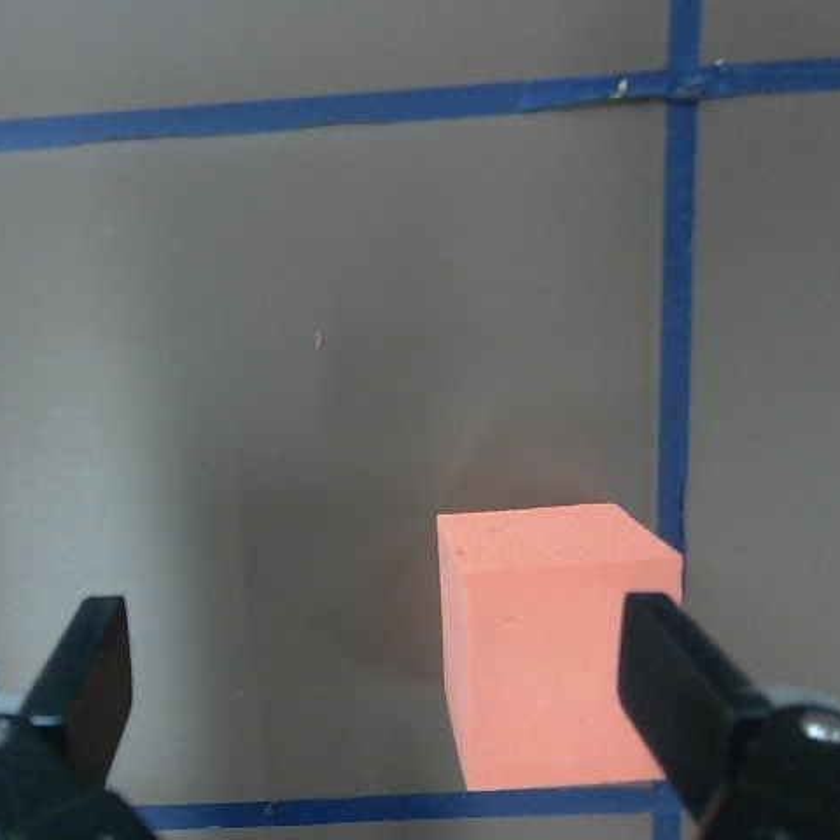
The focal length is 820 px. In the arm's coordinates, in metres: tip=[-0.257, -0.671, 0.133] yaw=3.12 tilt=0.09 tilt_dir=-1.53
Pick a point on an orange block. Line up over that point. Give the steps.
Orange block: at (538, 578)
Going straight down, the gripper lands at: (358, 493)
Offset right in the picture: about 0.046 m
Offset up in the picture: about -0.011 m
Picture right, in the arm's axes = (cos(yaw), sin(yaw)) = (cos(3.12), sin(3.12)) = (-1.000, 0.022)
Picture up, in the arm's axes = (-sin(yaw), cos(yaw)) = (-0.022, -1.000)
Move = offset right * picture right + offset up * picture up = 0.046 * (-1.000, 0.022) + (-0.011) * (-0.022, -1.000) = (-0.046, 0.012) m
New position = tip + move = (-0.257, -0.671) + (-0.046, 0.012) = (-0.303, -0.659) m
Length of the move = sqrt((-0.046)^2 + 0.012^2) = 0.048 m
Lined up before the move (within 0.02 m)? 0.048 >= 0.02, so no
